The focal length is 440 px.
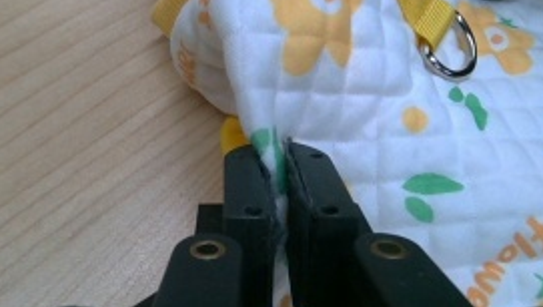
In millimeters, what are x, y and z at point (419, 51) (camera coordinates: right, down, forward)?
(35, -25, 109)

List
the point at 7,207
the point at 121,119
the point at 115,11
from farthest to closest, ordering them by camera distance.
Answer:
the point at 115,11, the point at 121,119, the point at 7,207

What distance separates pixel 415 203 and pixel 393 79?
2.8cm

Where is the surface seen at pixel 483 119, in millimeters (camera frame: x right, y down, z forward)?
(50, -8, 108)

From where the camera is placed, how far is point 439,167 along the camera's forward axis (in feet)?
0.324

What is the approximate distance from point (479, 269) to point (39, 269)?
0.107 metres

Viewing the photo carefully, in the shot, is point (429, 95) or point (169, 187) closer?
point (429, 95)

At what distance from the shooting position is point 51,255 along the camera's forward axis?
0.368 feet

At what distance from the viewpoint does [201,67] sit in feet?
0.356

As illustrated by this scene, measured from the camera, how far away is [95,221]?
0.393 feet

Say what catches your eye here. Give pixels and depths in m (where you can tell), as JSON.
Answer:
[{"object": "cloth", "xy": [283, 165], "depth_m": 0.093}, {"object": "metal ring", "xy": [451, 45]}]

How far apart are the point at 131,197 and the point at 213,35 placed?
57 millimetres

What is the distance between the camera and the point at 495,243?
3.93 inches

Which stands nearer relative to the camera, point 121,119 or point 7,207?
point 7,207

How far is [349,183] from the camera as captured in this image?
97 millimetres

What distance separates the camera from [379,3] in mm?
104

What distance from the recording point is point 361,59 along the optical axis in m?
0.099

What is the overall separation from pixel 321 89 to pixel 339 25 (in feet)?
0.049
